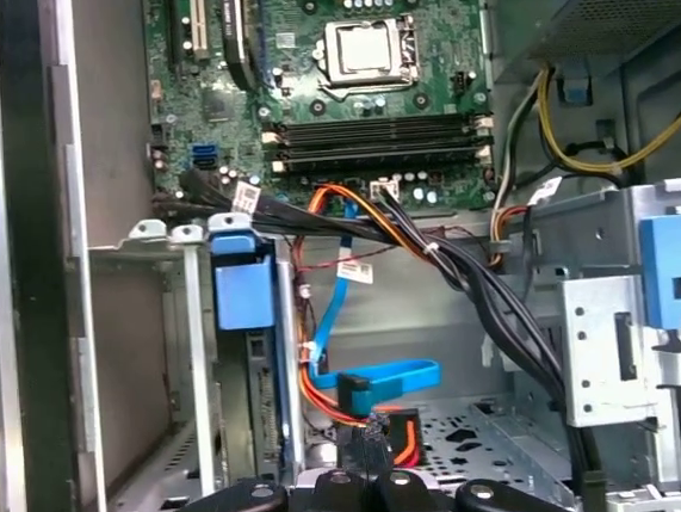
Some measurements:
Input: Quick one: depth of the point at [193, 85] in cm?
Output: 33.6
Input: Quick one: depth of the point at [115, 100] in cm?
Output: 27.8
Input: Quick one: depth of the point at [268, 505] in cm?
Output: 10.1
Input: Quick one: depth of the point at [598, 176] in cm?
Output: 30.4
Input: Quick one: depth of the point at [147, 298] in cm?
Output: 31.1
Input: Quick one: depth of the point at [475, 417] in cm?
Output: 33.4
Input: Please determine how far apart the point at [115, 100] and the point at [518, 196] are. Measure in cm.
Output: 27.9
